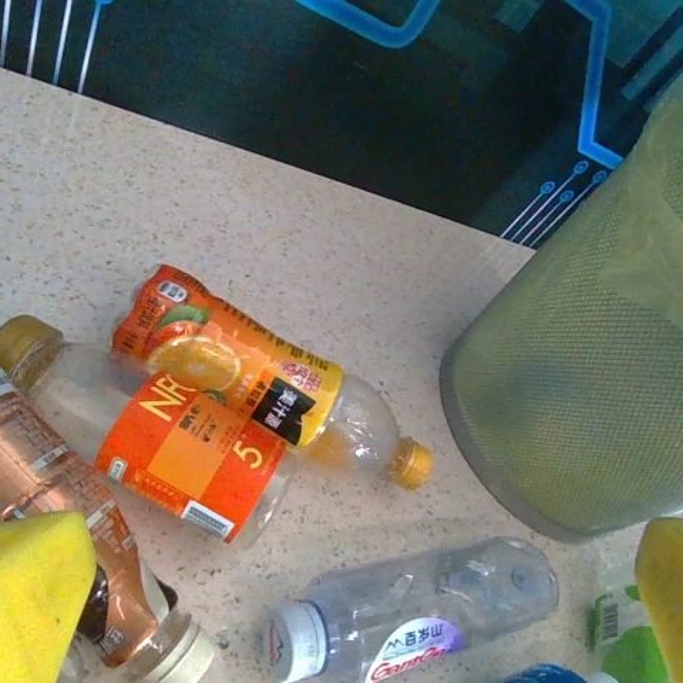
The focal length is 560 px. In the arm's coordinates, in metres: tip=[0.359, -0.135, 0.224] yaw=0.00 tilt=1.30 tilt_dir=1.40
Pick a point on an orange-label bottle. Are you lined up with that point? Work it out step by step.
Orange-label bottle: pixel (192, 448)
Going straight down, the gripper lands: below the image
Error right in the image ≈ -0.001 m
Error up in the image ≈ 0.103 m
Image right, in the arm's axes = (cos(yaw), sin(yaw)) = (cos(0.00), sin(0.00)) = (1.000, 0.000)
Image up, in the arm's axes = (-sin(yaw), cos(yaw)) = (0.000, 1.000)
Move = error right * image right + error up * image up = -0.001 * (1.000, 0.000) + 0.103 * (0.000, 1.000) = (-0.001, 0.103) m
Goal = tip + move = (0.359, -0.135) + (-0.001, 0.103) = (0.358, -0.032) m
Length of the move = sqrt((-0.001)^2 + 0.103^2) = 0.103 m
Lined up (within 0.02 m)? 0.103 >= 0.02, so no
